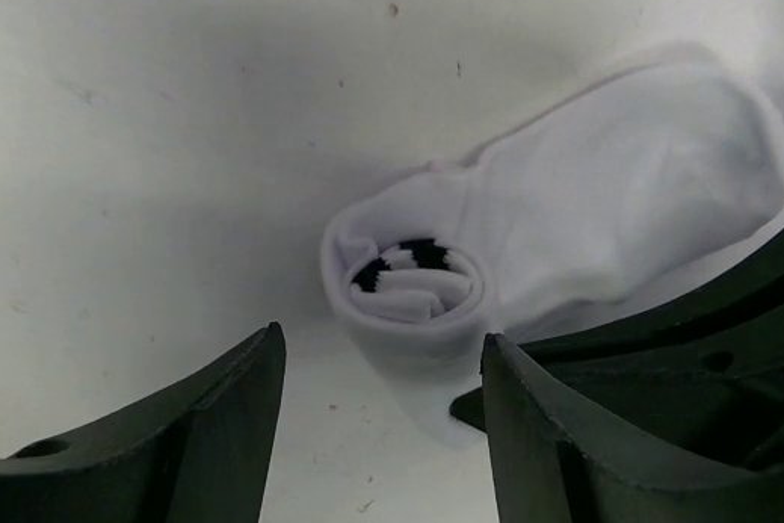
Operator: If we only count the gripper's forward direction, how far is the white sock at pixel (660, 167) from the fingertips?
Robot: 0.088 meters or so.
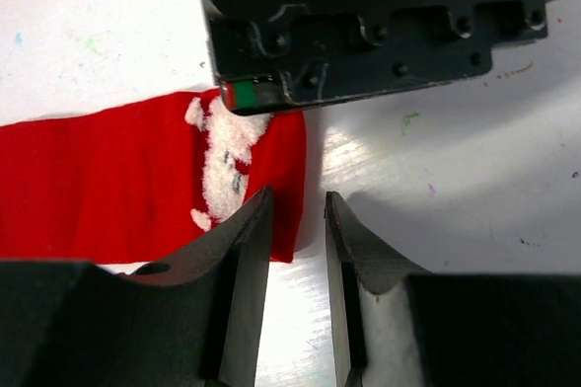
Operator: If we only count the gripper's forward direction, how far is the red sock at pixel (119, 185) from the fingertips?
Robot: 0.025 meters or so.
